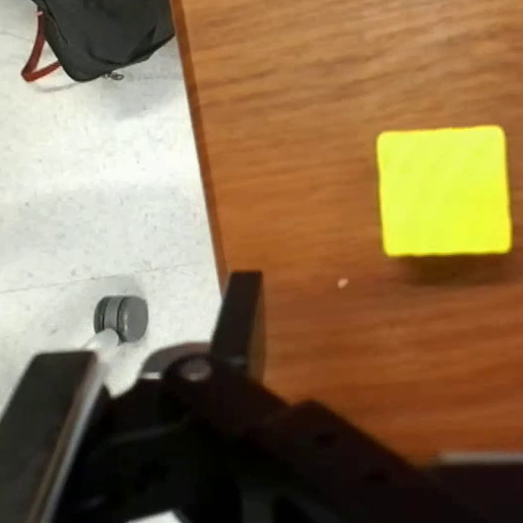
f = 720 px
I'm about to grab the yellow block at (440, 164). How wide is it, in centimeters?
3.0 centimeters.

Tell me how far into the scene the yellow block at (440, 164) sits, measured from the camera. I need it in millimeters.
172 millimeters.

